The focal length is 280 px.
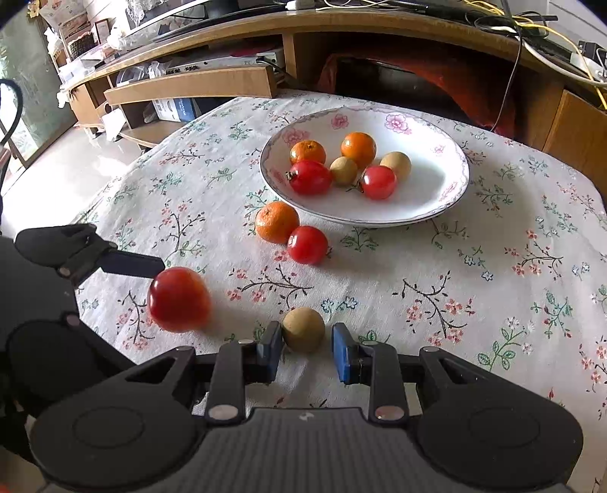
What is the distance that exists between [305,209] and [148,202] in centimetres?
18.5

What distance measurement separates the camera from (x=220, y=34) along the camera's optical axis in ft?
1.058

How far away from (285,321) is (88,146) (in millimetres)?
2131

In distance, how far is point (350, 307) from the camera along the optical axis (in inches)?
7.03

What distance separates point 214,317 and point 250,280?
37mm

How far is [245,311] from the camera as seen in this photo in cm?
18.6

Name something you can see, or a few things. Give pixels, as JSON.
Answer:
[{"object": "cabinet", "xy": [342, 34]}]

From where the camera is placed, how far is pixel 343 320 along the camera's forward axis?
0.571 ft

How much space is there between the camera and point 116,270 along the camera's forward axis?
0.556ft

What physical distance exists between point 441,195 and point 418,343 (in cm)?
11.9

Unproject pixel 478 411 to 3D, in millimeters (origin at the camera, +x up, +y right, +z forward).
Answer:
(-35, 40, 50)

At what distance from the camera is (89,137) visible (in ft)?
4.052

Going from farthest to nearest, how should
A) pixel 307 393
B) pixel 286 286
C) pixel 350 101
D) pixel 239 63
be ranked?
pixel 239 63 > pixel 350 101 > pixel 286 286 > pixel 307 393

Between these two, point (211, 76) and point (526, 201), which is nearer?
point (526, 201)

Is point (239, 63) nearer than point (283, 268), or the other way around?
point (283, 268)

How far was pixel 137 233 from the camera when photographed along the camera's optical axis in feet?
0.778

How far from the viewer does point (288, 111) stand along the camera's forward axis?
13.92 inches

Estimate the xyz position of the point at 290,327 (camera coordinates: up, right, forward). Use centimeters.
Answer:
(-3.1, -0.8, 13.6)
